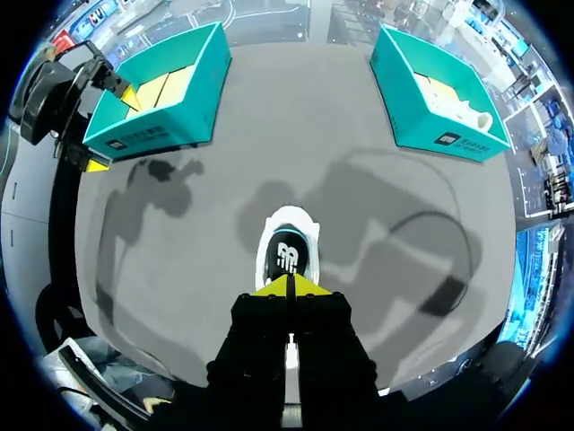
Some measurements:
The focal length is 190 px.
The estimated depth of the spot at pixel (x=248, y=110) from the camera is 38.0 centimeters.
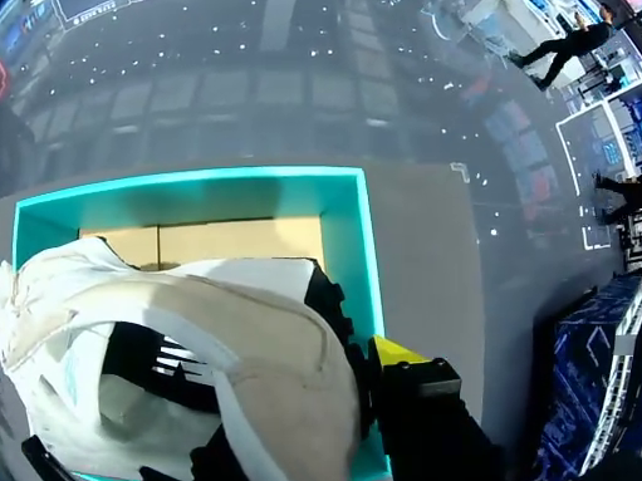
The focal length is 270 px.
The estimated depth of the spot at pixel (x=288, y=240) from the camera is 33.2 centimeters.
